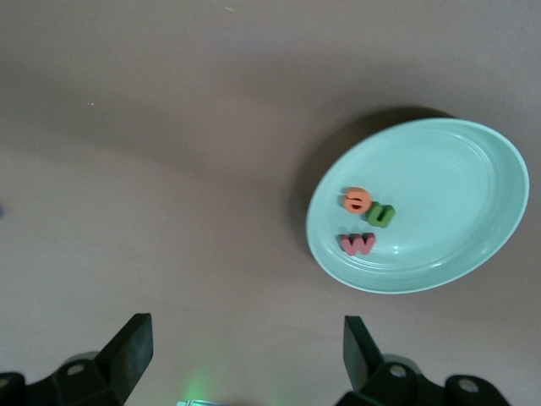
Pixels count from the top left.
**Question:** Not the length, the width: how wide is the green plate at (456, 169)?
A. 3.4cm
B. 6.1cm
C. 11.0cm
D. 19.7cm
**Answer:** D

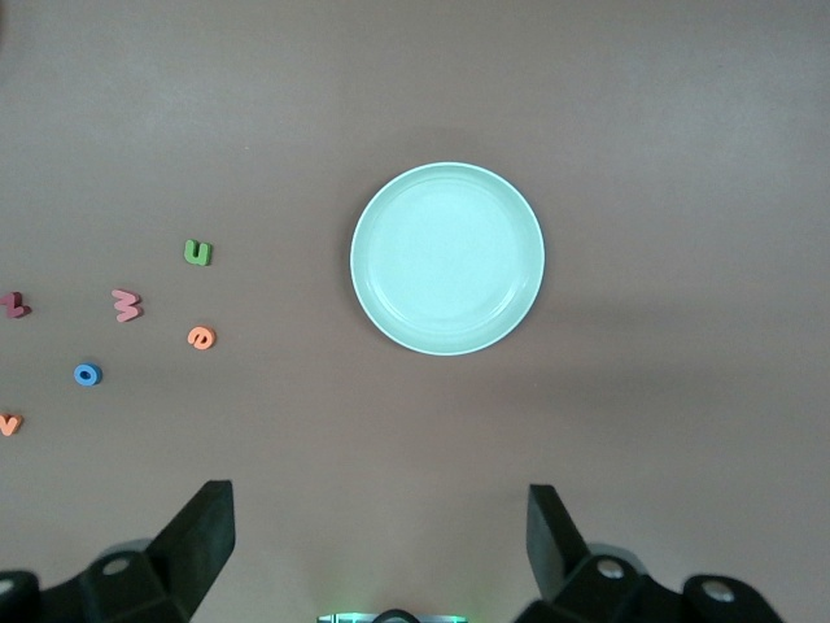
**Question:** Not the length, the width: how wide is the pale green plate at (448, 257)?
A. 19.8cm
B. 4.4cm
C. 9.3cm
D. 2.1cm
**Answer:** A

